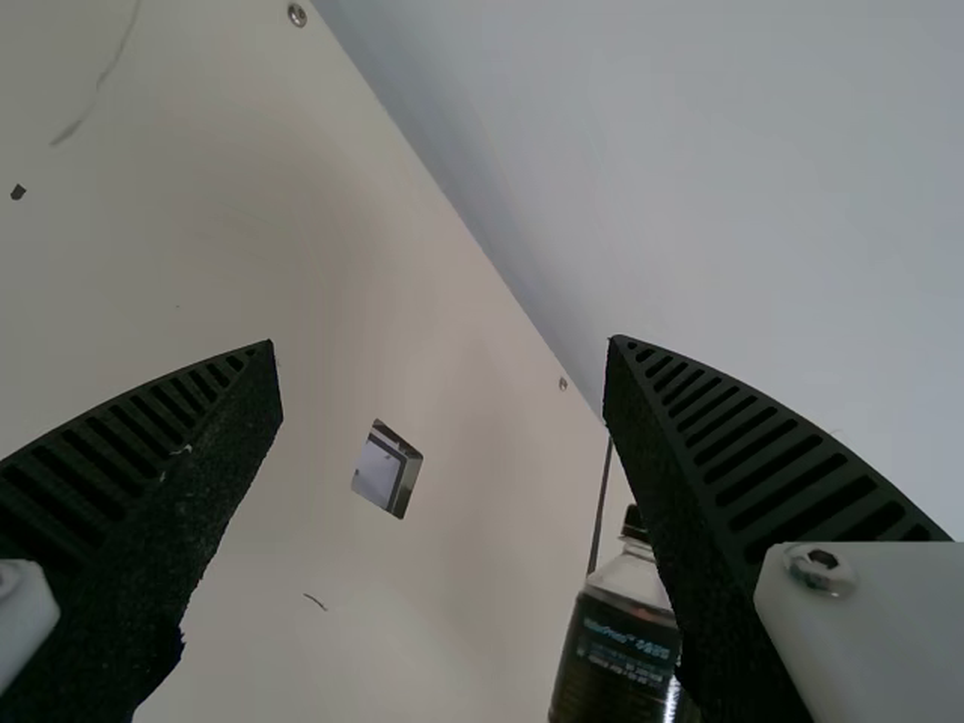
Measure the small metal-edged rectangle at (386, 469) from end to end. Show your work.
Physical span ≈ 4.9 cm
Endpoints: (375, 503), (399, 435)
Span in the image = √((399 − 375)² + (503 − 435)²) = 72 px
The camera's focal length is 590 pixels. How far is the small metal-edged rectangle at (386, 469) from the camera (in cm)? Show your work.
Distance = focal length × physical span ÷ span in the image = 590 × 4.9 ÷ 72 = 40.2 cm
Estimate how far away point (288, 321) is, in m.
0.337
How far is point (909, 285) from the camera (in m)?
0.472
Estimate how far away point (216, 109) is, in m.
0.302
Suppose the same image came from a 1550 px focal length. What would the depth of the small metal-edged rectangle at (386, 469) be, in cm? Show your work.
Distance = focal length × physical span ÷ span in the image = 1550 × 4.9 ÷ 72 = 105.5 cm
